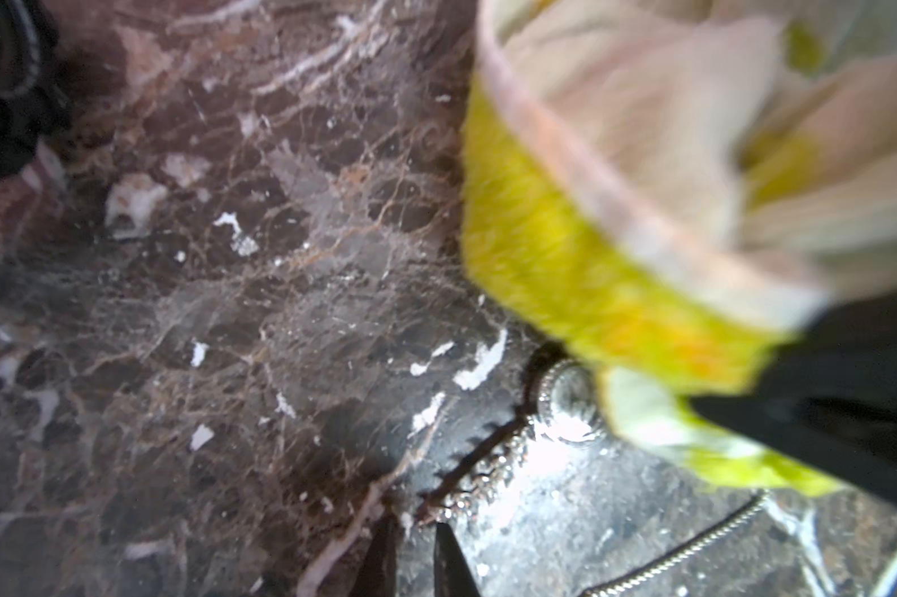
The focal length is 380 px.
need to line up on the marble at <230, 294>, how much each way left 4.8 centimeters / up 5.0 centimeters
Going 2 centimeters along the direction the fingers point: short of the marble at <230, 294> still? (yes/no) yes
